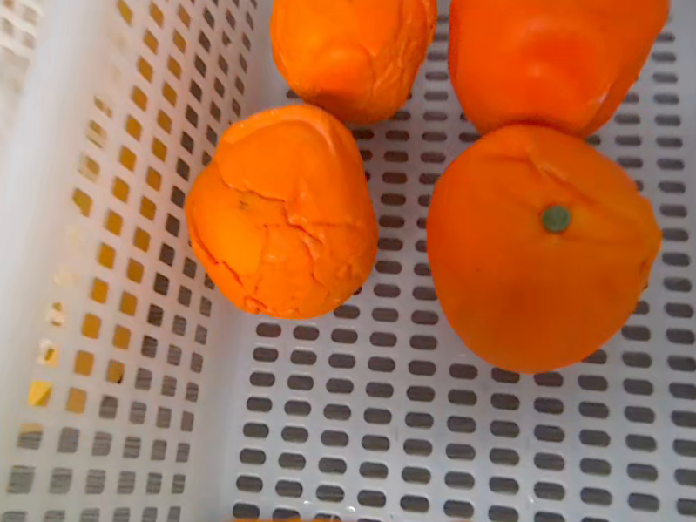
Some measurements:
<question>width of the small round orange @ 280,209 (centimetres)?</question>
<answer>Maybe 6.4 cm.</answer>
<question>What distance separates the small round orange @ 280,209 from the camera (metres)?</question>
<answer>The depth is 0.192 m.</answer>
